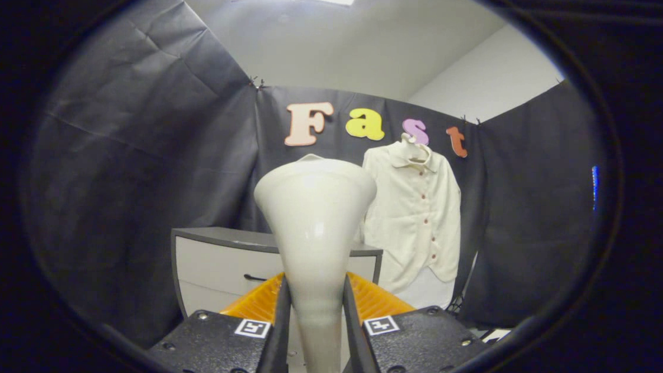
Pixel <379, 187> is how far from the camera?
Its depth is about 63.4 cm.
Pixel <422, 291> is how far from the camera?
Its depth is about 50.0 cm.
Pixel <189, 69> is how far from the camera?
Its depth is about 42.8 cm.
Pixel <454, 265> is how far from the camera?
Its depth is about 54.3 cm.
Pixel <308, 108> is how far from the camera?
Its depth is about 102.2 cm.
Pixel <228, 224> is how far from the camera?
Its depth is about 68.0 cm.
